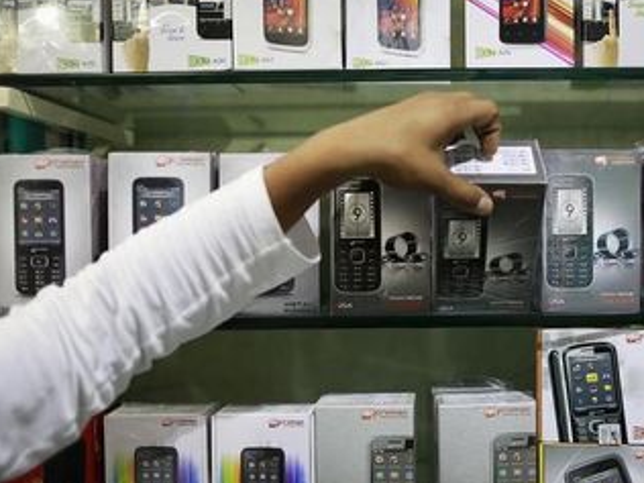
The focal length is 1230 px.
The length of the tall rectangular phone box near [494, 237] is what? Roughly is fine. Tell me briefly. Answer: I'd guess 0.2 meters.
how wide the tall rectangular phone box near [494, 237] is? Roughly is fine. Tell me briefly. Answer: Maybe 0.1 meters.
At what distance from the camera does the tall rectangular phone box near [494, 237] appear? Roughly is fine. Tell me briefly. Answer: The depth is 1.2 meters.
